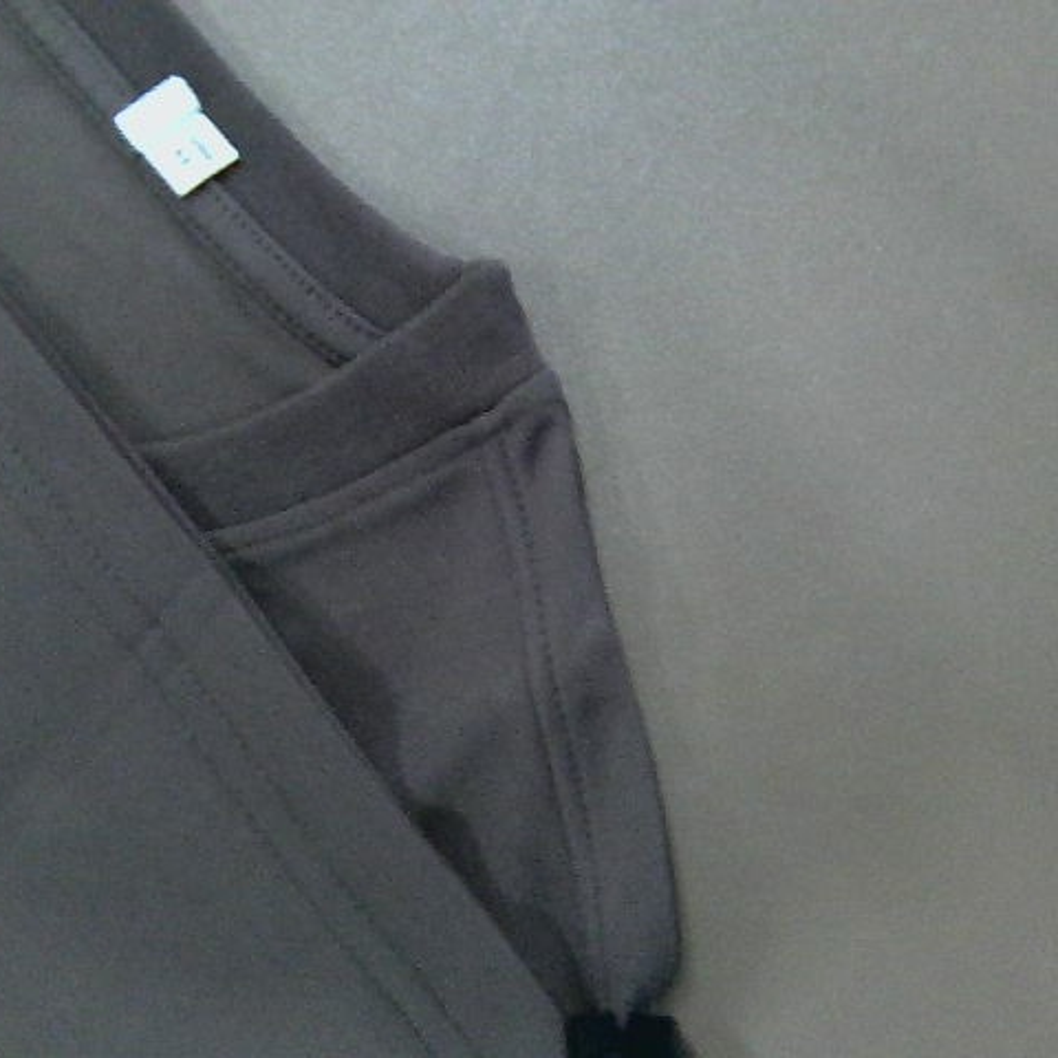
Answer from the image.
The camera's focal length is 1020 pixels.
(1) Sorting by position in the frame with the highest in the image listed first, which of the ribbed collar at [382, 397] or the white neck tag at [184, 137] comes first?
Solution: The white neck tag
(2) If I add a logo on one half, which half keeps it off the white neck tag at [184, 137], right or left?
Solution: Right
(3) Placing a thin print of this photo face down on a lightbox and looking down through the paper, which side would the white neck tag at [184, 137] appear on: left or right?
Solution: Right
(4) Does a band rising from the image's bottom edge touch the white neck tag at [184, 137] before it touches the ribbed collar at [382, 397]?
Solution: No
